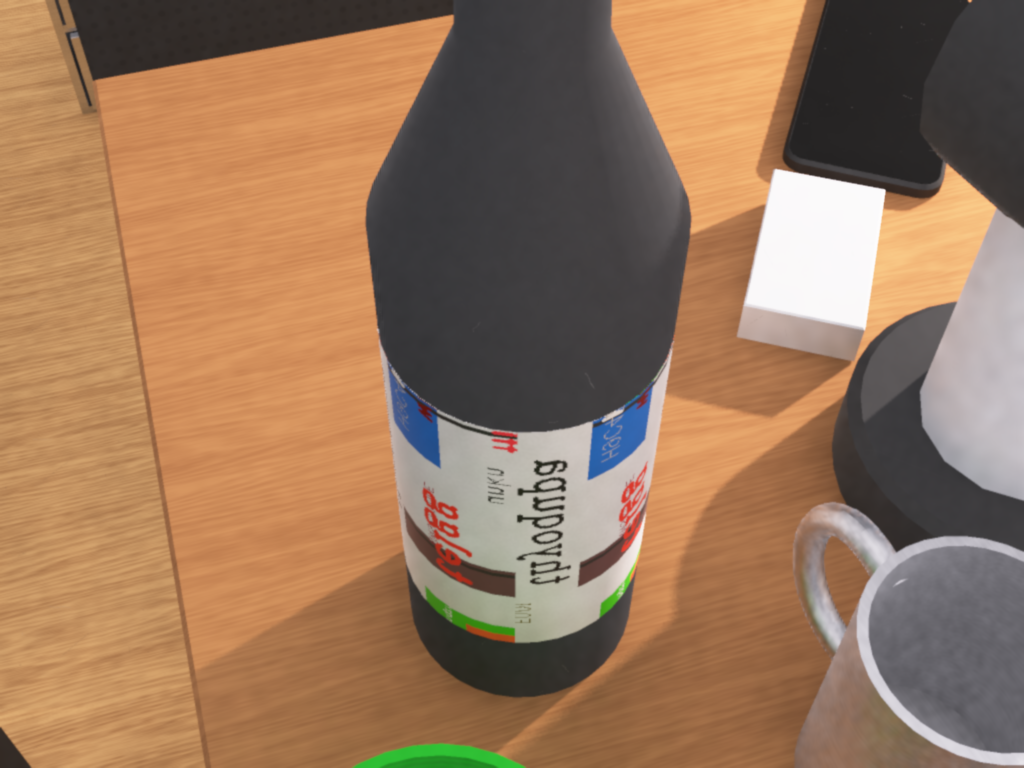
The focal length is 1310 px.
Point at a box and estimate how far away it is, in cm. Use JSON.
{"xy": [813, 265], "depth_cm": 51.9}
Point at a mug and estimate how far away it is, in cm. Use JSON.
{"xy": [918, 648], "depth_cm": 40.7}
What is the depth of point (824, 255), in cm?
52.3
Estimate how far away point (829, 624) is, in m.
0.416
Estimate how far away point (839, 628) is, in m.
0.415
